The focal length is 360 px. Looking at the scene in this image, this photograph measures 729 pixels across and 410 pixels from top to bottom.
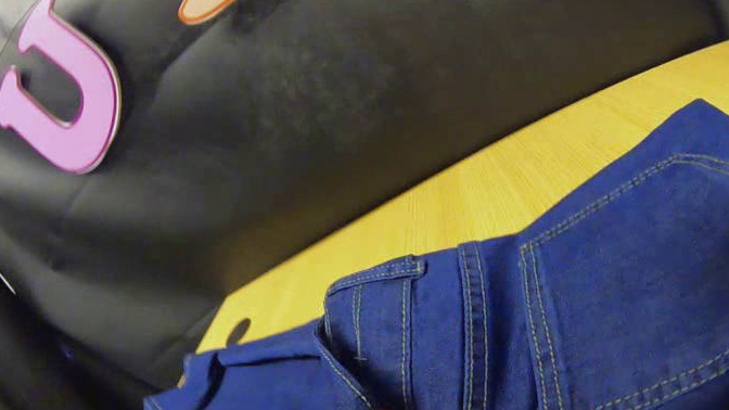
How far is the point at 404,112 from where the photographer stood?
16.18 inches

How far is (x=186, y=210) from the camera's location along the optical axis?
49.6cm

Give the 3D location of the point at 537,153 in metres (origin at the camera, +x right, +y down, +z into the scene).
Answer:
(0.190, -0.072, 0.352)

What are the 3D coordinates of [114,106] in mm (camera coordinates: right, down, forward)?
(-360, -185, 400)

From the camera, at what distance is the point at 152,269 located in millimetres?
549

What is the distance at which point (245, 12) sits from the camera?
347mm

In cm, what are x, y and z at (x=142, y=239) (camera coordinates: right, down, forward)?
(-38.3, 5.1, 51.5)

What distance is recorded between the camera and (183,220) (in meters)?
0.50

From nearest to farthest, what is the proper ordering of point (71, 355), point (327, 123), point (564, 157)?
point (564, 157), point (327, 123), point (71, 355)

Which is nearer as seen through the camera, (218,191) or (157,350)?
(218,191)

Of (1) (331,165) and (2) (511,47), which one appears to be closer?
(2) (511,47)

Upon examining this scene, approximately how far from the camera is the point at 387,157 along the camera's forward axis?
17.58 inches

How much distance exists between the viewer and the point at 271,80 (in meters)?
0.40

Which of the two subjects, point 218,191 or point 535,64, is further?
point 218,191

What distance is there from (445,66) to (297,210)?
0.30 metres

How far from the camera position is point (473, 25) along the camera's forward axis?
34.2 centimetres

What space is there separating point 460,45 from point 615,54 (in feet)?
0.70

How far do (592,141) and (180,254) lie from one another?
624mm

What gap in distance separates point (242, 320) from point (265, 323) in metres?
0.08

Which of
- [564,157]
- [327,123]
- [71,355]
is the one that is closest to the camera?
[564,157]

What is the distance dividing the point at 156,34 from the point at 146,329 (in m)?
0.66

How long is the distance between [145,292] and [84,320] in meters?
0.27

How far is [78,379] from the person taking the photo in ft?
1.80
